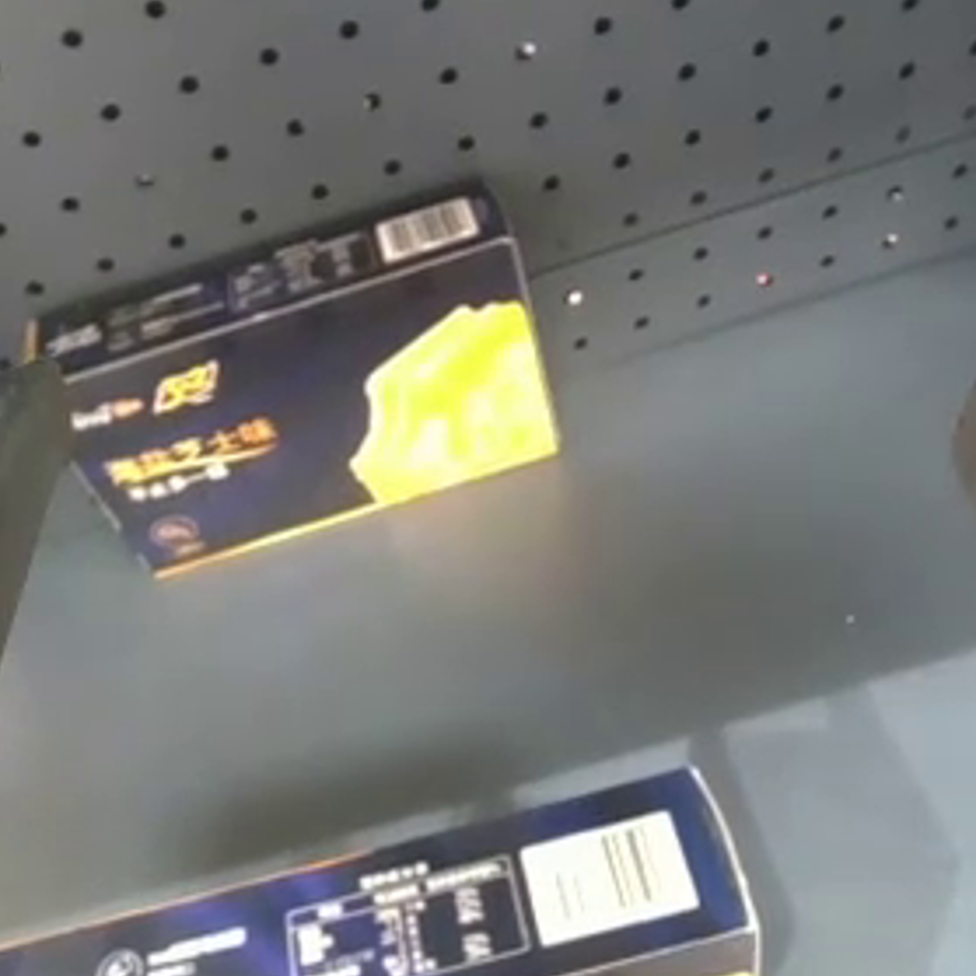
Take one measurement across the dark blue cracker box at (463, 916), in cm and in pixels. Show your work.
Actual size ≈ 13.3 cm
Endpoints: (117, 916), (753, 916)
Size in pixels = 753 - 117 = 636 px
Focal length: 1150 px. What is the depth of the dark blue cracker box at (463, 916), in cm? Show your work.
Distance from the camera = focal length × actual size / size in pixels = 1150 × 13.3 / 636 = 24.0 cm
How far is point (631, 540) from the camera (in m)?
0.403
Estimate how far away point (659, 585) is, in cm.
39.0
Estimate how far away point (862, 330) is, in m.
0.436
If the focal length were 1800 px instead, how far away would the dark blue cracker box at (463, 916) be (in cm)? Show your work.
Distance from the camera = focal length × actual size / size in pixels = 1800 × 13.3 / 636 = 37.6 cm
